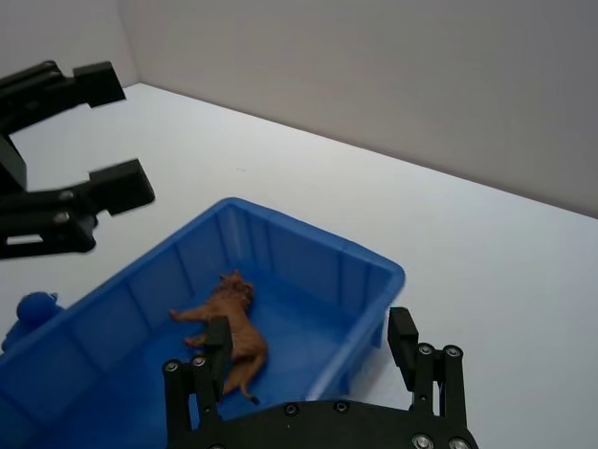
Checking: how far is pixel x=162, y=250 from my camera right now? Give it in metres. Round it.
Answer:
~0.30 m.
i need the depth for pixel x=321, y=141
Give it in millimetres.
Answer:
~552 mm.
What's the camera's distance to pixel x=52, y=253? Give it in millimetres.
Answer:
~140 mm.
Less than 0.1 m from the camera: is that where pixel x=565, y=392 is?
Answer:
No.
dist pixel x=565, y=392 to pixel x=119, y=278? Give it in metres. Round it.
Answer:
~0.33 m.
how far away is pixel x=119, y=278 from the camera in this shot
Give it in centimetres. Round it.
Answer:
~27 cm.
